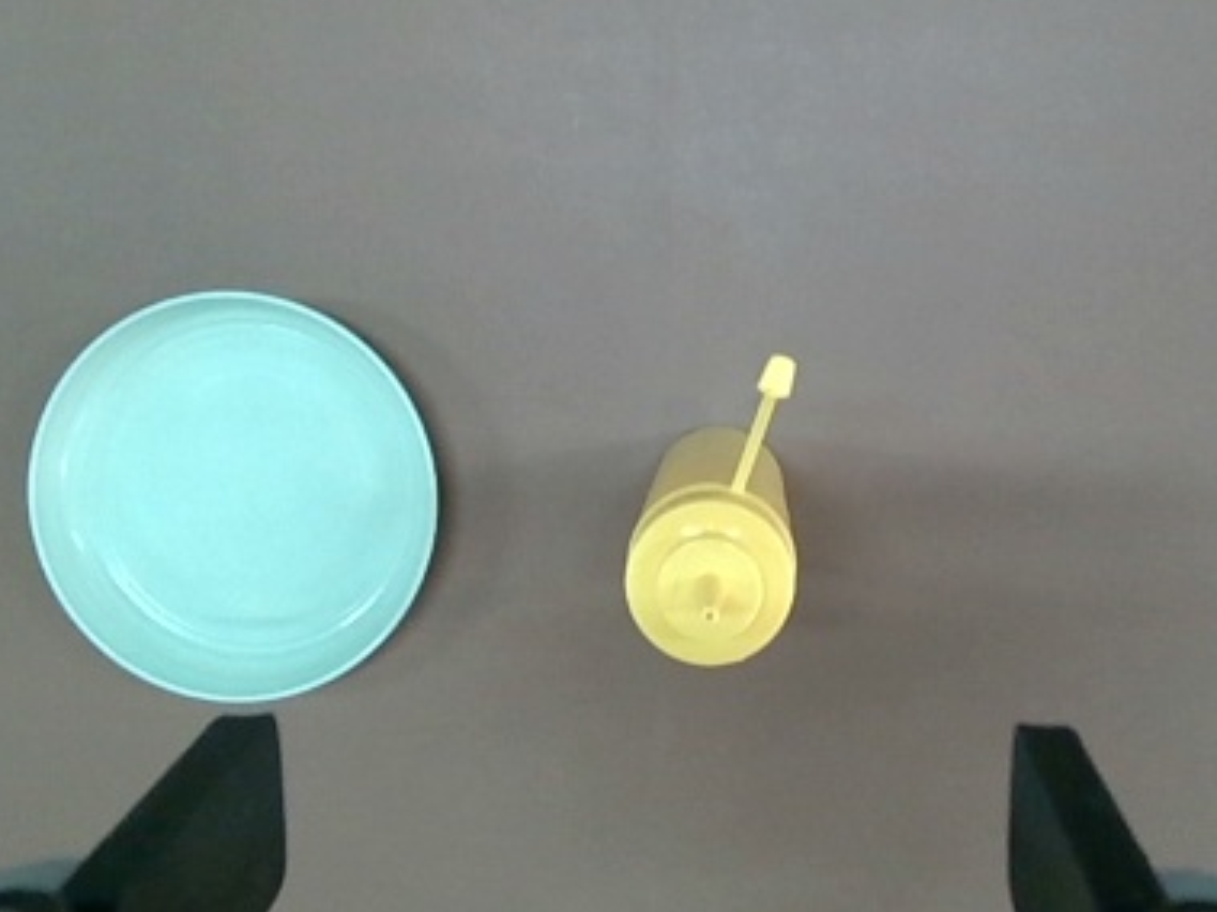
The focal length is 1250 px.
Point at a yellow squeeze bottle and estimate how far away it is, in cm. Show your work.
Pixel: (714, 553)
Endpoints: (643, 510), (785, 510)
Apparent span = 785 - 643 = 142 px
True span ≈ 5.2 cm
Distance = focal length × true span / apparent span = 1250 × 5.2 / 142 = 45.8 cm
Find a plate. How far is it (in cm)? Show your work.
Pixel: (236, 483)
Endpoints: (30, 497), (435, 497)
Apparent span = 435 - 30 = 405 px
True span ≈ 19.6 cm
Distance = focal length × true span / apparent span = 1250 × 19.6 / 405 = 60.5 cm
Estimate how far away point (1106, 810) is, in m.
0.12
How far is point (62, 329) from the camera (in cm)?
61.6
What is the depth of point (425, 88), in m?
0.60
